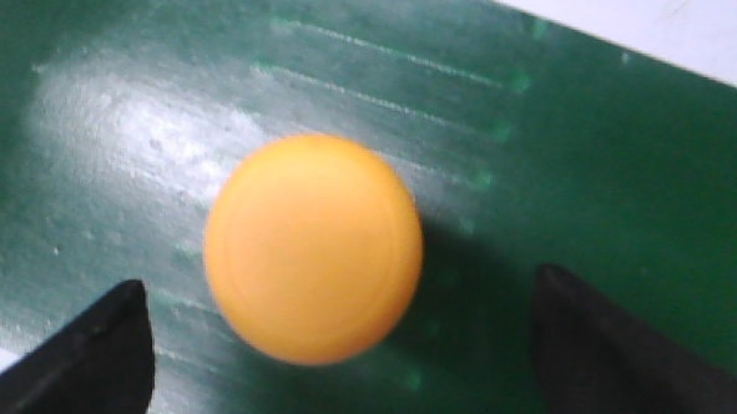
How far is the fingertip position from the glossy green conveyor belt at (x=140, y=29)?
(A) 0.119 m
(B) 0.060 m
(A)
How would the gripper need to translate, in its own coordinates, for its tips to touch the yellow button at (x=314, y=247)?
left 0.007 m, up 0.015 m and forward 0.002 m
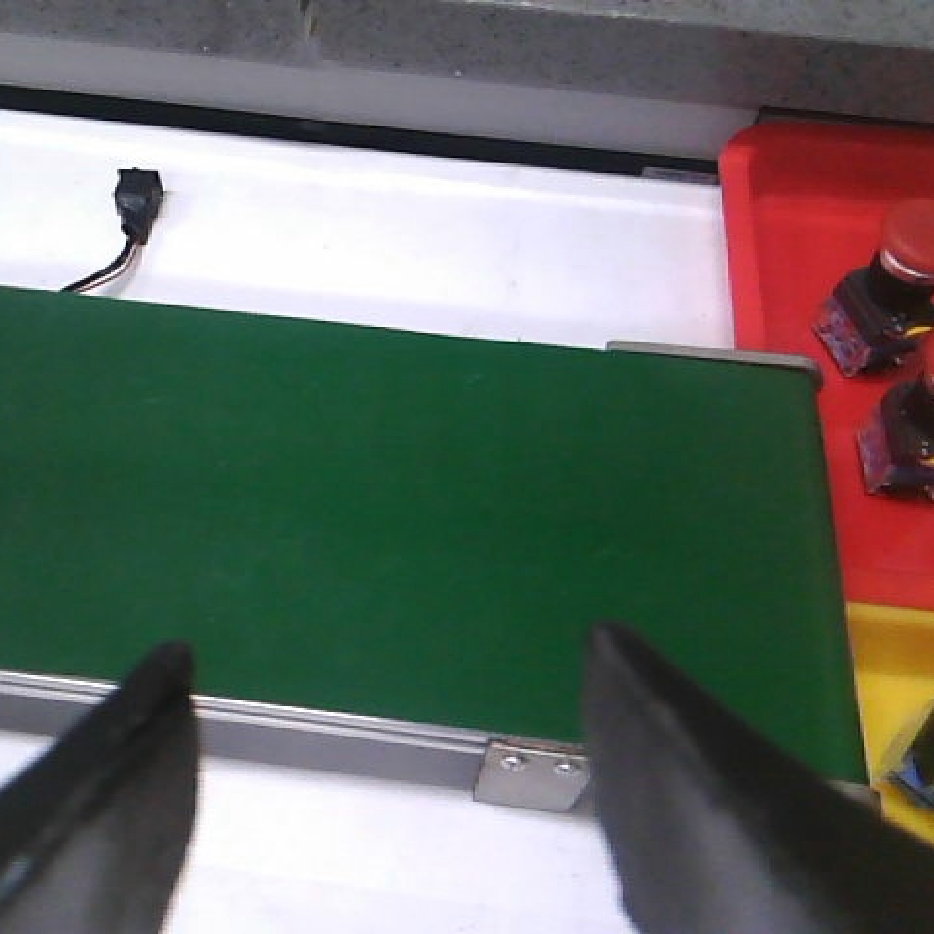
How far is the fingertip position from the glossy green conveyor belt at (x=388, y=524)?
(A) 0.202 m
(B) 0.367 m
(C) 0.666 m
(A)
How would the gripper need to translate, in its own coordinates, for its tips to touch the red button at (x=933, y=238)?
(A) right 0.208 m, up 0.015 m and forward 0.281 m
(B) left 0.208 m, up 0.015 m and forward 0.281 m
(A)
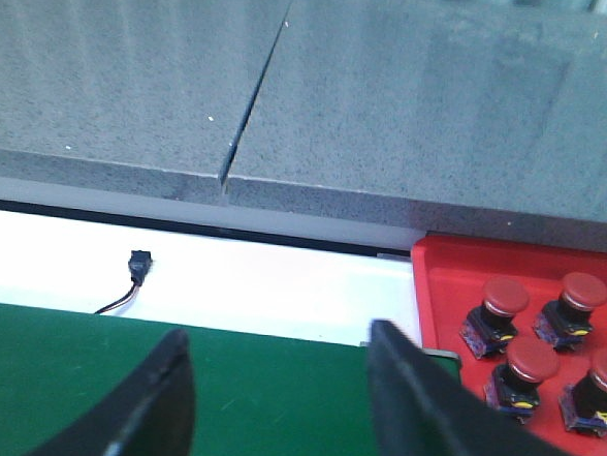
How far is the fingertip position from the red button at (x=532, y=357)?
(A) 0.156 m
(B) 0.340 m
(C) 0.741 m
(B)
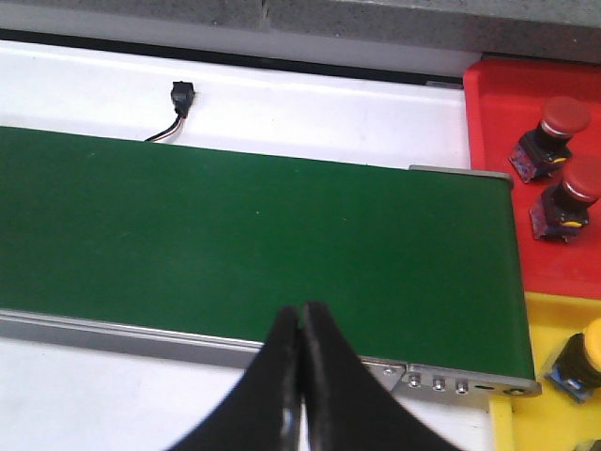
How far is the fingertip position from the yellow tray at (x=547, y=422)?
(A) 0.058 m
(B) 0.292 m
(C) 0.170 m
(D) 0.099 m
(B)
